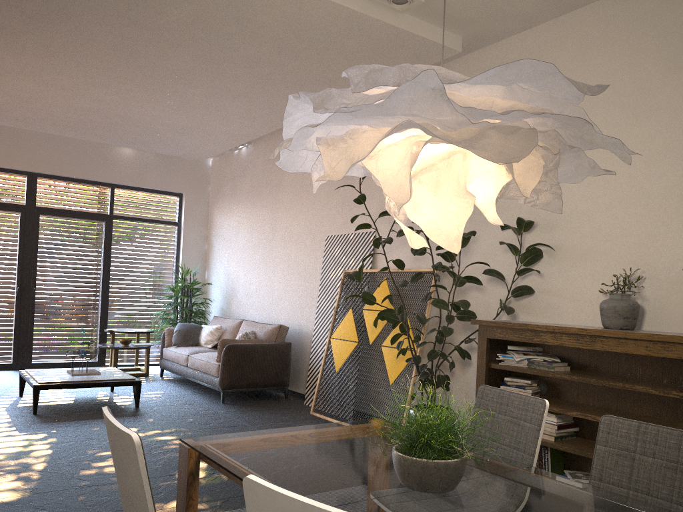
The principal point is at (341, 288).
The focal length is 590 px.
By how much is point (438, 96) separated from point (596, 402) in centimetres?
339

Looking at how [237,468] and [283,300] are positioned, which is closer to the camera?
[237,468]

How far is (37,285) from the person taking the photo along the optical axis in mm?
8830

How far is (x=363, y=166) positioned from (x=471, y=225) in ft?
11.1

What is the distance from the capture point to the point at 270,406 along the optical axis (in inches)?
267

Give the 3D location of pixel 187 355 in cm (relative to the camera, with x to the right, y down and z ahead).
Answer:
(-203, 88, 777)

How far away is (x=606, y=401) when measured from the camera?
408 cm

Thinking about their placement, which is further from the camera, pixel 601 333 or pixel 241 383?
pixel 241 383

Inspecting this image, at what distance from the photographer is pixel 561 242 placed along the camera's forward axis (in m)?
4.47

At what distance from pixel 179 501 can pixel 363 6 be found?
146 inches

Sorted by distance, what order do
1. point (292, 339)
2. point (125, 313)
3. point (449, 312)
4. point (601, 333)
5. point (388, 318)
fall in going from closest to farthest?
1. point (601, 333)
2. point (449, 312)
3. point (388, 318)
4. point (292, 339)
5. point (125, 313)

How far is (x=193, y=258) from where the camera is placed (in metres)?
10.0

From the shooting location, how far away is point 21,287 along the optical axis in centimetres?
864

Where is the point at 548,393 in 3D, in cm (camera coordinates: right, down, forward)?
(156, 79, 446)

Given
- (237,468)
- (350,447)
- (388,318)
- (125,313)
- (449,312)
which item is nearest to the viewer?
(237,468)

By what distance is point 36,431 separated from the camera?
16.8 ft

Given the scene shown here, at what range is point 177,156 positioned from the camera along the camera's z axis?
948 centimetres

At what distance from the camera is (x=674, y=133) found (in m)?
3.82

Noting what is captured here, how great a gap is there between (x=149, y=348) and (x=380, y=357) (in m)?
4.06

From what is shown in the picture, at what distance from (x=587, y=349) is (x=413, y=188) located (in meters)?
3.05

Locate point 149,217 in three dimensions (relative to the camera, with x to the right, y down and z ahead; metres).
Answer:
(-3.18, -1.17, 9.76)

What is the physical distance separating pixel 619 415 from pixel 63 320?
8009 millimetres

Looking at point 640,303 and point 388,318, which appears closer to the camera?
point 640,303
